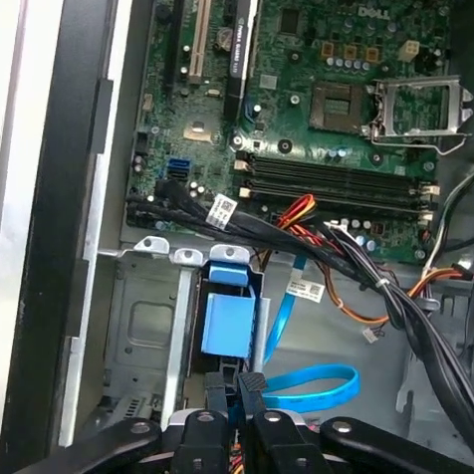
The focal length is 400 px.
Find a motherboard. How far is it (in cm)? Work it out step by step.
Position in the image: (281, 98)
Edges: (144, 88), (458, 134)
Span in pixels = sqrt((458 - 144)**2 + (134 - 88)**2) = 317 px
True span ~ 24.4 cm
Depth = focal length * true span / span in pixels = 400 * 24.4 / 317 = 30.8 cm
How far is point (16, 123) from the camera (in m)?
0.336
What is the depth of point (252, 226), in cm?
24.1
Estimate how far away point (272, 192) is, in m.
0.305
